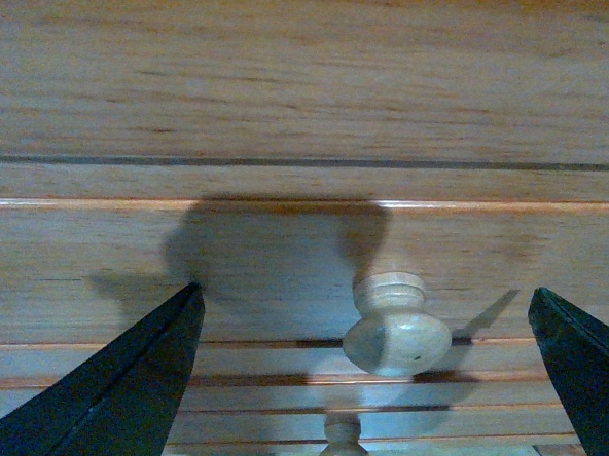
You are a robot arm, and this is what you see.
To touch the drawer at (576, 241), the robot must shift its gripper 0.048 meters right, 0.018 meters up and 0.000 meters forward.
